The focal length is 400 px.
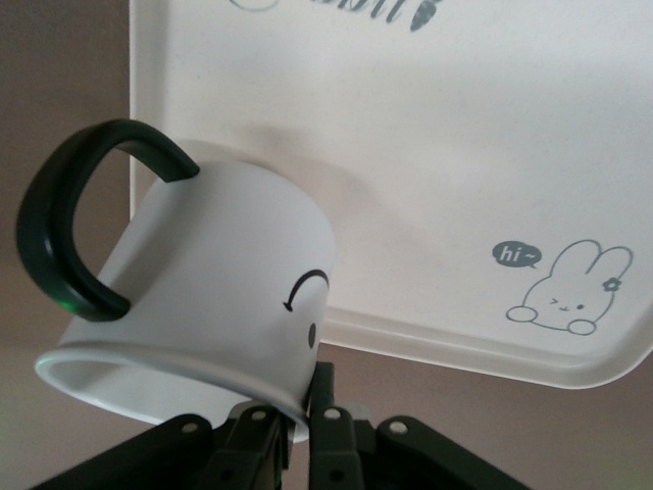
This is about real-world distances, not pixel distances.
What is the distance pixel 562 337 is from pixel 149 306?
240 mm

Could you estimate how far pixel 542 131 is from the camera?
180mm

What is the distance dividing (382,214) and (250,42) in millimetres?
99

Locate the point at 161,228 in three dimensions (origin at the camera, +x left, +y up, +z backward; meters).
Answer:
(0.058, 0.007, -0.137)

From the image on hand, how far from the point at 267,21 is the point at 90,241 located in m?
0.150

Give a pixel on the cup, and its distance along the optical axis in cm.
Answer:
(204, 296), 12.4 cm

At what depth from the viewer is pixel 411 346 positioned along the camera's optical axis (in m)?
0.247

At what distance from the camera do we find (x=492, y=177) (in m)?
0.192

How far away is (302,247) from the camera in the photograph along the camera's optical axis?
16.1 centimetres

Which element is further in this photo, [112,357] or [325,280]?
[325,280]

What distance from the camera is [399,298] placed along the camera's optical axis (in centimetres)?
23.2

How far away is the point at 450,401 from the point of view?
28.0 centimetres

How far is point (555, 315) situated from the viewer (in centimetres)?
23.7

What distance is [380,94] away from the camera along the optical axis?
0.570 ft

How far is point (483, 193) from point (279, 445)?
0.148m

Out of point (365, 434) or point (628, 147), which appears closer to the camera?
point (365, 434)

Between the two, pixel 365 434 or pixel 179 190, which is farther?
pixel 179 190

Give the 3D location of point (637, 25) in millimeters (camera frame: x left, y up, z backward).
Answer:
(-123, 90, -158)
